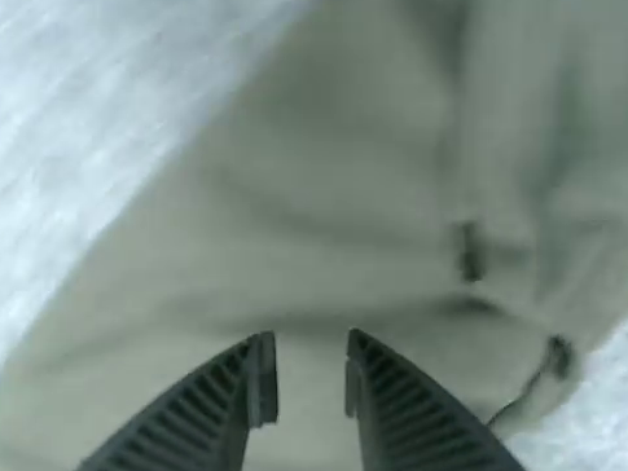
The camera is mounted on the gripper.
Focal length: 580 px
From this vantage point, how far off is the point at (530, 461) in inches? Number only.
8.9
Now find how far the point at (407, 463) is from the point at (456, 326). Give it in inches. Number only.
4.9
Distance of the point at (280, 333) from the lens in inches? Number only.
8.5
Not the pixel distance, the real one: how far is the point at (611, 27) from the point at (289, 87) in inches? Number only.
4.0
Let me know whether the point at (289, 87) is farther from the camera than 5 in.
Yes.
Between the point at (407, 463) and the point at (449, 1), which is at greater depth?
point at (449, 1)
